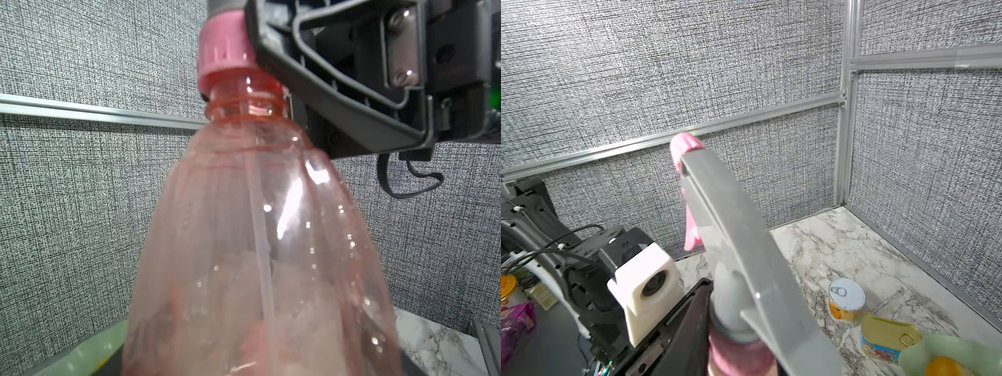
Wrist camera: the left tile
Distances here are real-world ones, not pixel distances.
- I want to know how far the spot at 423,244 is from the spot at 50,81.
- around 36.3 in
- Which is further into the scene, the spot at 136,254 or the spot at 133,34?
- the spot at 136,254
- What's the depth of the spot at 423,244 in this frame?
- around 21.9 in
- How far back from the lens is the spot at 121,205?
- around 20.7 in
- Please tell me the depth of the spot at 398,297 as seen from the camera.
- around 23.9 in
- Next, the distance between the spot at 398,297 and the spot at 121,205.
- around 31.9 in
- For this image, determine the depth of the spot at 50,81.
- around 15.7 in
